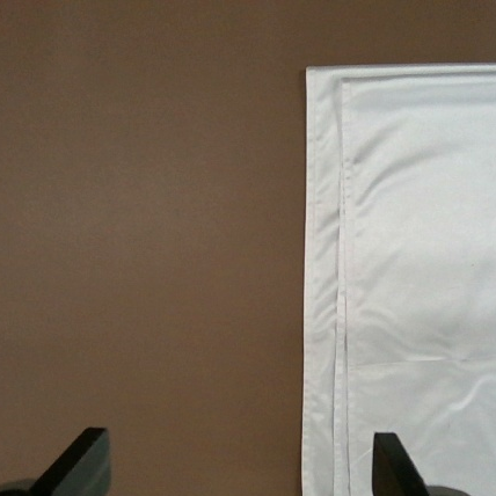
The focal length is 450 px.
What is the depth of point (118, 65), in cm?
54.5
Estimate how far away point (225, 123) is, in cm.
55.1
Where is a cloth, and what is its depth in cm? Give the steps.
Location: (471, 217)
Opposite edges: (469, 65), (469, 493)
Size in the image = 493 - 65 = 428 px
True size ≈ 55.0 cm
Distance from the camera = focal length * true size / size in the image = 450 * 55.0 / 428 = 57.8 cm
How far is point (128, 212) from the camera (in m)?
0.56
